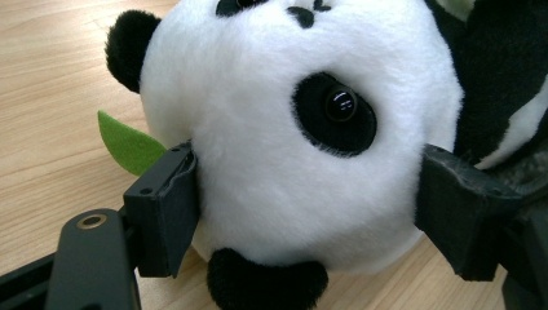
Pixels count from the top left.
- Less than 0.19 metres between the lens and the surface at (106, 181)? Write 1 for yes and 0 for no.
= 1
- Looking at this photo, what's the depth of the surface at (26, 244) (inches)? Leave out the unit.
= 4.8
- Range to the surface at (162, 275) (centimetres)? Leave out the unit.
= 7.2
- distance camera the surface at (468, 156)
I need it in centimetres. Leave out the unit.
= 10.9
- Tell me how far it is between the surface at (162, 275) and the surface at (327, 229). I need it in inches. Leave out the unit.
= 1.8
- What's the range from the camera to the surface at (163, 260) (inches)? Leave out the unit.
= 2.8
